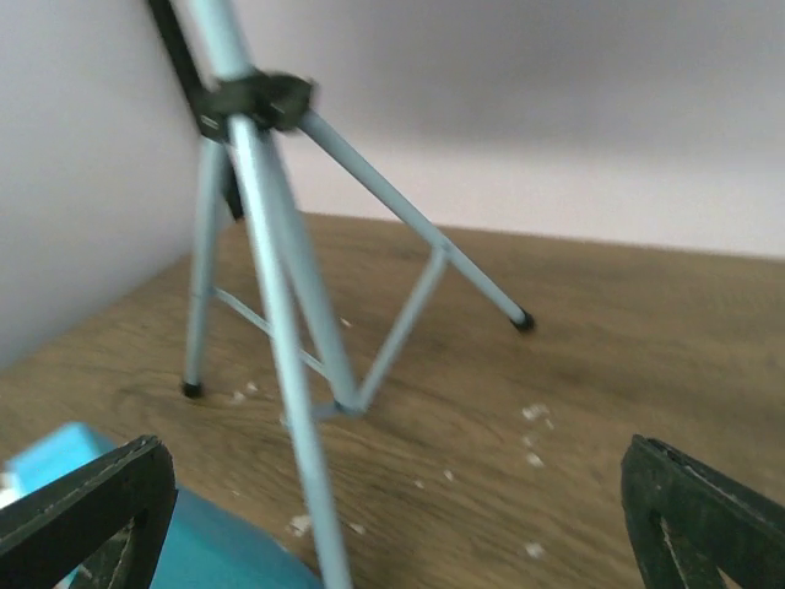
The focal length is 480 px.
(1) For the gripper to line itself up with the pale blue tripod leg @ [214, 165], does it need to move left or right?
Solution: Left
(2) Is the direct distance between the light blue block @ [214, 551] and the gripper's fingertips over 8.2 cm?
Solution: Yep
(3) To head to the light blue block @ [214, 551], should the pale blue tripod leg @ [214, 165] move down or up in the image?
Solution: Down
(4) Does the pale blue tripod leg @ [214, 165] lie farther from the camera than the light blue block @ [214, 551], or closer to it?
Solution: Farther
